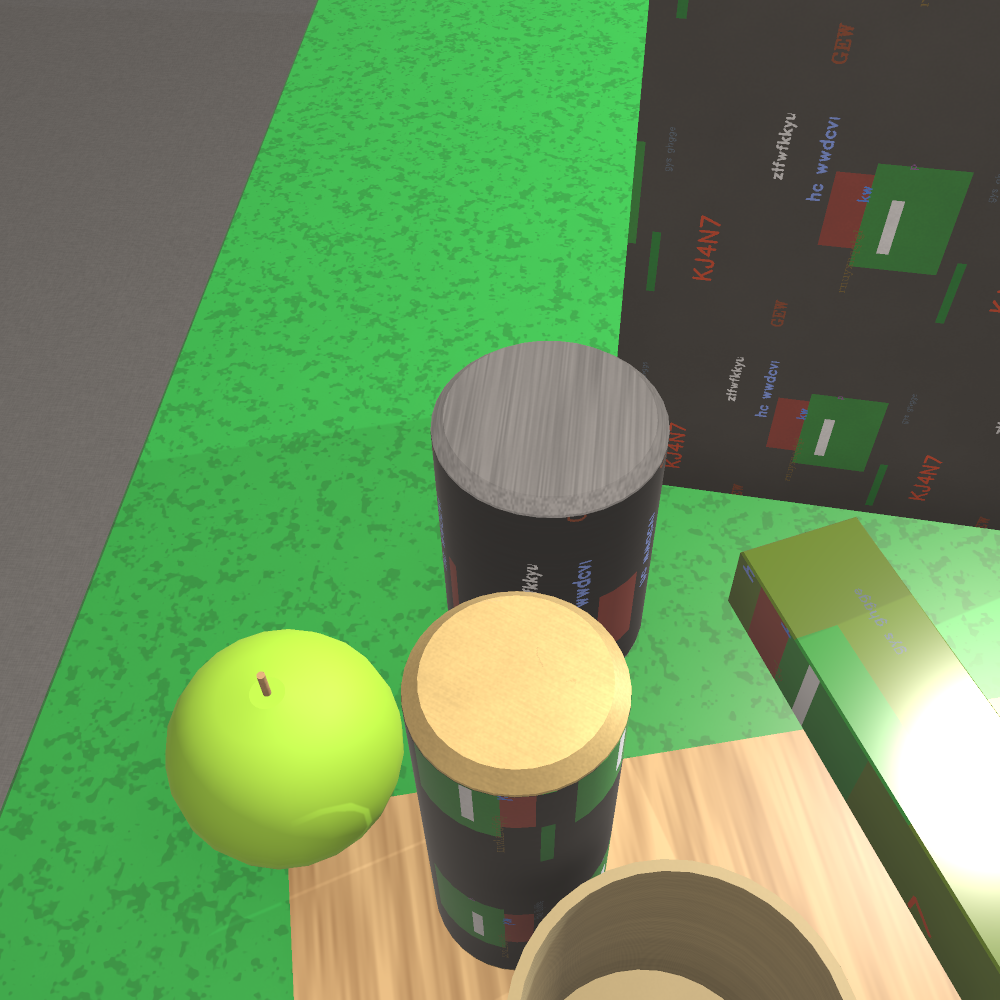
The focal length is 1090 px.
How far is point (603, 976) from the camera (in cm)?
33.0
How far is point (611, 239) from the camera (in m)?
0.56
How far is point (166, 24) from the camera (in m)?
2.21
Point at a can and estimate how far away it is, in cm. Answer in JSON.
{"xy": [551, 479], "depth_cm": 31.8}
